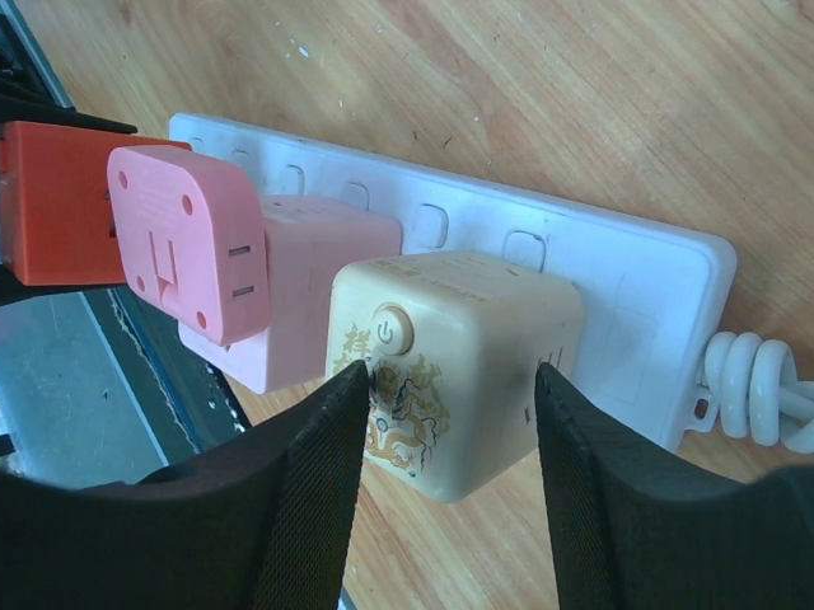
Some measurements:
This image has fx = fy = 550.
1. Nudge the white power strip a little leftward in the picture: are the pink adapter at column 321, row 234 and the white power strip then further apart or closer together?
A. further apart
B. closer together
B
2. As seen from the camera, a string stretched from the gripper to the pink adapter would run in which direction, left or right?
A. right
B. left
B
3. Which half of the picture (right or left) would you mask so that the white power strip stays visible?
A. left
B. right
A
